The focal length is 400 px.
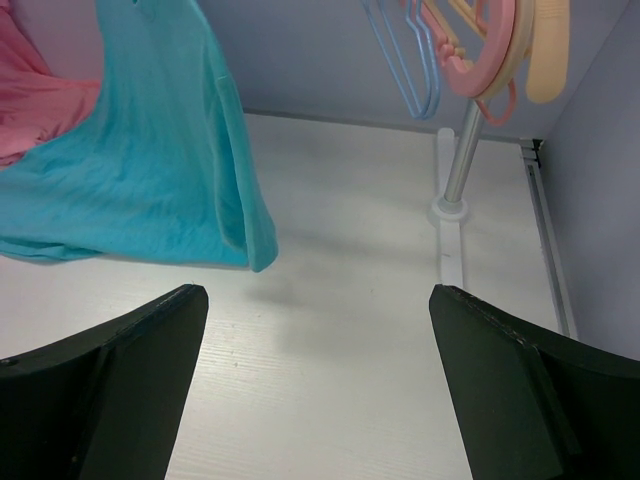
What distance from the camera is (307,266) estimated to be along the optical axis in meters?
0.559

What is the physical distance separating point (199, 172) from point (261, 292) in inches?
7.57

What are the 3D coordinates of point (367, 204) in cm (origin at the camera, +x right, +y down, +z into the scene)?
(8.1, -5.4, 62.6)

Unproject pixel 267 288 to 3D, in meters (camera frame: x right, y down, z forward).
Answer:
(-0.067, 0.068, 0.539)

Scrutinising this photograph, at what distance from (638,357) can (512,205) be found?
0.275 meters

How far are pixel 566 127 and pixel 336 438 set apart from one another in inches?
24.09

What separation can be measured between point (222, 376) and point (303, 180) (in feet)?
1.097

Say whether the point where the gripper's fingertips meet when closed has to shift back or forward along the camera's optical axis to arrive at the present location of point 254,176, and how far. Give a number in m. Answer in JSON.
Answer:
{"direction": "forward", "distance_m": 0.223}

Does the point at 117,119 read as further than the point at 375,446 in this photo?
Yes

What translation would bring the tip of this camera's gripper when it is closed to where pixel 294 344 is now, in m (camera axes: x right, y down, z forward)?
(-0.028, 0.112, 0.343)

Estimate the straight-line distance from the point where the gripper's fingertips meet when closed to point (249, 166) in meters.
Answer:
0.236

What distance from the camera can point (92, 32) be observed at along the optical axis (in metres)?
0.719

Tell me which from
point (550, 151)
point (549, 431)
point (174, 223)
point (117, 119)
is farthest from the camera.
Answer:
point (550, 151)

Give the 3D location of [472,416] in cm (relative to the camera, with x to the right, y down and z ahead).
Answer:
(4.4, 5.0, 11.0)

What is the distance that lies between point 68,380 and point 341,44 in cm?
69.1

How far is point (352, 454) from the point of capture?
420 mm

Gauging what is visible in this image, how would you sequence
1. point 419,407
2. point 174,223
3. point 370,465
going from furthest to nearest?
point 174,223, point 419,407, point 370,465

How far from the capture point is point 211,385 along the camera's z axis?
1.517 ft

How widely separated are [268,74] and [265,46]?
5.5 cm

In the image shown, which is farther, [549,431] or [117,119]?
[117,119]

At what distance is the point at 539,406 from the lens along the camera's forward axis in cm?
7.6

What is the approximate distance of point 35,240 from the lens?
571 mm

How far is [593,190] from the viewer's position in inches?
21.82

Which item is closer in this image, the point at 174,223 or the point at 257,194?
the point at 257,194

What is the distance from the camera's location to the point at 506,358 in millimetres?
90

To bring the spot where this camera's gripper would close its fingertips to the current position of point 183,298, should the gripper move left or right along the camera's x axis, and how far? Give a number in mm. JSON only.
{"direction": "left", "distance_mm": 43}

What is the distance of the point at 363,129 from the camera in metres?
0.735
